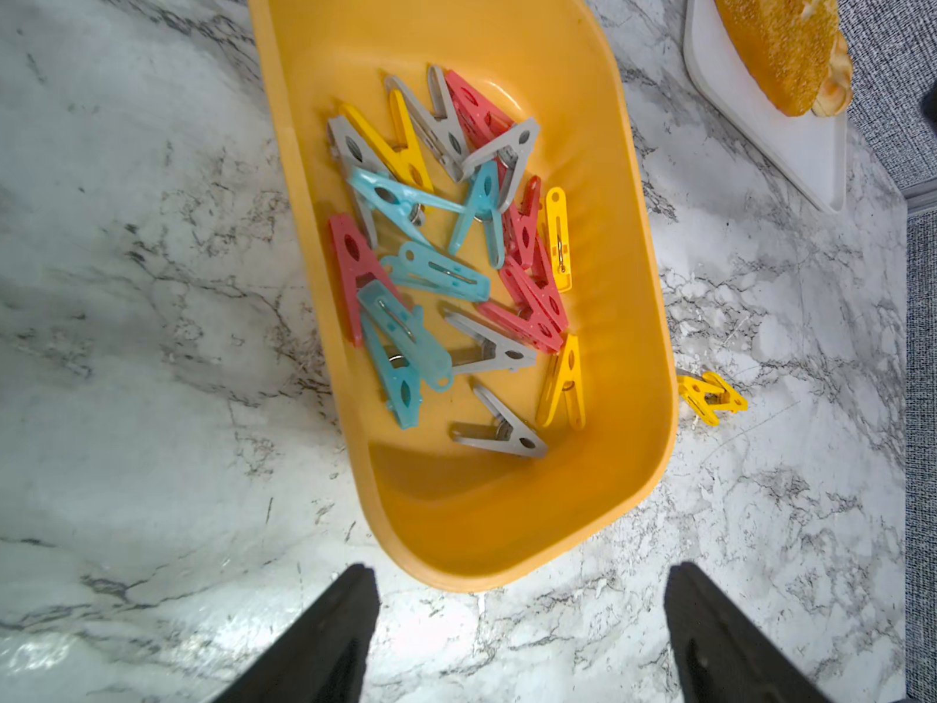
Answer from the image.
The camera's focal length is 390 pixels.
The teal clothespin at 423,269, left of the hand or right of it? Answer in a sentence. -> The side of the gripper that the teal clothespin at 423,269 is on is the left.
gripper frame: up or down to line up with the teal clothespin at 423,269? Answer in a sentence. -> For pointing at the teal clothespin at 423,269, the required vertical shift in gripper coordinates is up.
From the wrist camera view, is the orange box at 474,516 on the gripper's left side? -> yes
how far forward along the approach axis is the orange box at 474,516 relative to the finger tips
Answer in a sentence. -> The forward distance from the fingertips along the gripper's axis to the orange box at 474,516 is 7.5 cm.
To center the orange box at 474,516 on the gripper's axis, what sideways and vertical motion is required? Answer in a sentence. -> The in-plane displacement from the gripper axis to the orange box at 474,516 amounts to 1.9 cm to the left and 6.2 cm down.
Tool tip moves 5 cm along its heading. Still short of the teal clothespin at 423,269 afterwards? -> yes
